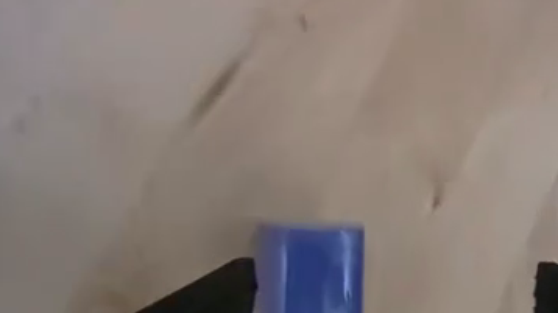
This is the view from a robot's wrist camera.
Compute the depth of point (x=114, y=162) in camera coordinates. 152 millimetres
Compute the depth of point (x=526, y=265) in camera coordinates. 204 millimetres
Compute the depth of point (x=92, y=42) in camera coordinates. 151 millimetres
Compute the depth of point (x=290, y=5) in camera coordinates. 171 millimetres
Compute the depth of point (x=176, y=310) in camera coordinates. 80 millimetres
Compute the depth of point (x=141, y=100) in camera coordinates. 155 millimetres
